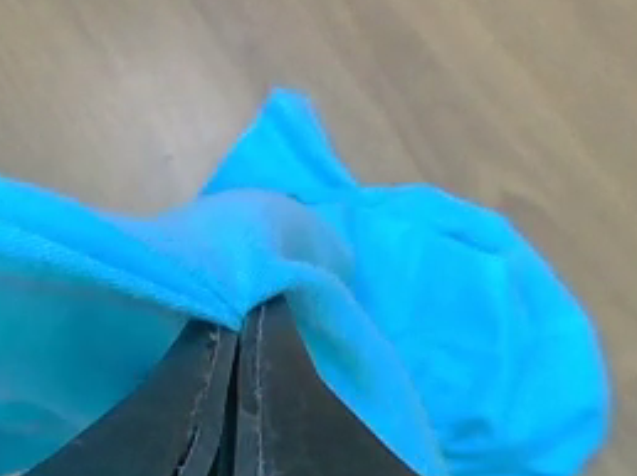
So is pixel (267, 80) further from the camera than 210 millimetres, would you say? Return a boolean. true
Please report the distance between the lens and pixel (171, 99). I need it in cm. 51.2 centimetres.
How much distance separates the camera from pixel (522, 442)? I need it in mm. The camera is 469 millimetres from pixel (522, 442).
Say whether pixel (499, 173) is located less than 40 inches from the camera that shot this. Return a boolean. true
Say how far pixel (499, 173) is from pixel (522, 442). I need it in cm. Somewhere around 13.5 centimetres.
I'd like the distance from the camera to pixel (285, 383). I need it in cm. I'd estimate 10.6 centimetres.
